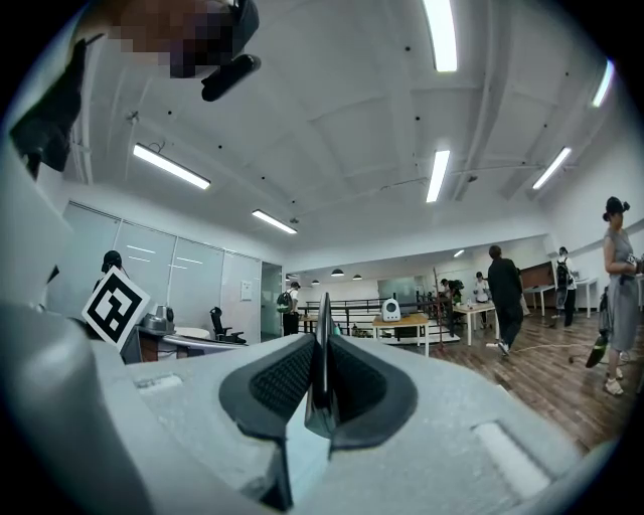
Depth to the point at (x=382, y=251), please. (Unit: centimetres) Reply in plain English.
Along the camera's viewing axis, the point at (x=382, y=251) is 373.6 cm out.
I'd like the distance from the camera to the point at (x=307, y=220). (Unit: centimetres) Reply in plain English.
From the viewpoint of this photo, the point at (x=307, y=220) is 462.5 cm away.
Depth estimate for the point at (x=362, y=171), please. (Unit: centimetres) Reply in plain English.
The point at (x=362, y=171) has a depth from the camera of 279.4 cm.
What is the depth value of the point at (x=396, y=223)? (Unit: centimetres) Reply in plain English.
The distance between the lens and the point at (x=396, y=223) is 371.1 cm.
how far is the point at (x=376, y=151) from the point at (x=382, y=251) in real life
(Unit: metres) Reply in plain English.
The point at (x=376, y=151) lies at a distance from the point at (x=382, y=251) of about 2.338 m.
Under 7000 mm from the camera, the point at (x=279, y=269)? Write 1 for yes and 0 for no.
1
